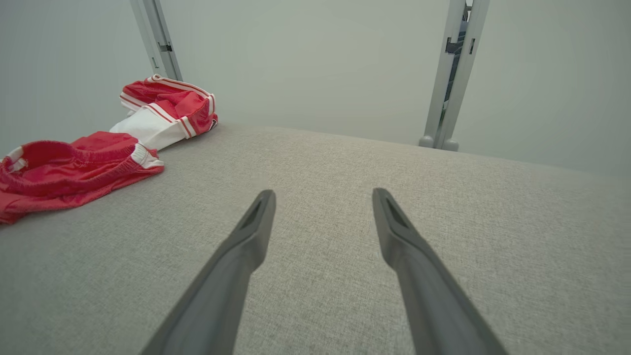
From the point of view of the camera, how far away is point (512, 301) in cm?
17.3

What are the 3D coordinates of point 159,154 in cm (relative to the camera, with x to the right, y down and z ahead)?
(-25.9, -3.7, 40.1)

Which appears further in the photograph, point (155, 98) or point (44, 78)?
point (44, 78)

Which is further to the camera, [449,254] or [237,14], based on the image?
[237,14]

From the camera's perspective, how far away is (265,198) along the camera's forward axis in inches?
3.90

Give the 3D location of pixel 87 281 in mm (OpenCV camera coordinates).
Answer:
(-208, 95, 214)

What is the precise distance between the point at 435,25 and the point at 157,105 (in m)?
0.65

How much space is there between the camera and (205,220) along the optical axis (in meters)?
0.26

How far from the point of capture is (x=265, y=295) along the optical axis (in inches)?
7.45

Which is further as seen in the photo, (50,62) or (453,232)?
(50,62)

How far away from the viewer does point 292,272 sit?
0.20 meters

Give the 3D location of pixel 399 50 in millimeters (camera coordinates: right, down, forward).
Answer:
(226, -340, 648)

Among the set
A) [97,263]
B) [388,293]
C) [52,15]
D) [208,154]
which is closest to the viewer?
[388,293]

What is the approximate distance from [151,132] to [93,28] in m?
0.58

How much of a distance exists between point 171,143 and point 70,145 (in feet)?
0.43

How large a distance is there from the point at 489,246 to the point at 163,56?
1.13 metres

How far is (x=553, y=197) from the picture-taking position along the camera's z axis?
0.27m

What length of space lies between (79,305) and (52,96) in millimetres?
729

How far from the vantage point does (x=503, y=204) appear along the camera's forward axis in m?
0.26

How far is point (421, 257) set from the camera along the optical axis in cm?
7.4

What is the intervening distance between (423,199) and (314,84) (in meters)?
0.63

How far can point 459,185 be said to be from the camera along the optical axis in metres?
0.29

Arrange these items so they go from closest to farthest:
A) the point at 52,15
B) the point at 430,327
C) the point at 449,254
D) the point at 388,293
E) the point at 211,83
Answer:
the point at 430,327
the point at 388,293
the point at 449,254
the point at 52,15
the point at 211,83
